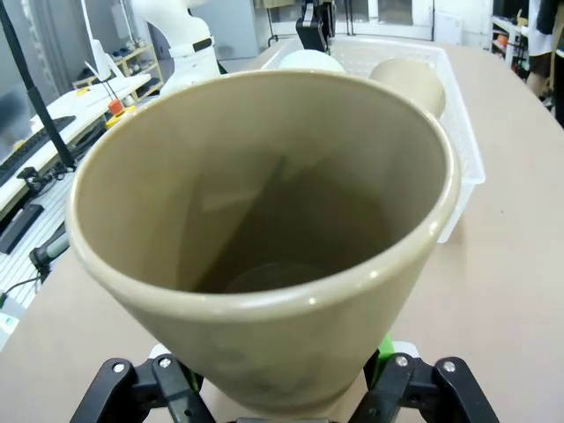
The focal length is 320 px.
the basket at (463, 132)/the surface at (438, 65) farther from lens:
surface at (438, 65)
